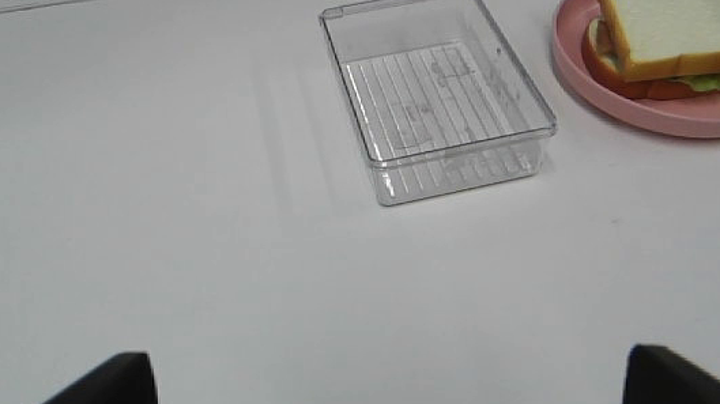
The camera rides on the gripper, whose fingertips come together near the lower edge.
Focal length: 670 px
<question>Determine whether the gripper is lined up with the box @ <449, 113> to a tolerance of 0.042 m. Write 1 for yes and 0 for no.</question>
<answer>0</answer>
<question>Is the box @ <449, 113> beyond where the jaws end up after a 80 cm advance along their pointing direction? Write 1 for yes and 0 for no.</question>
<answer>0</answer>
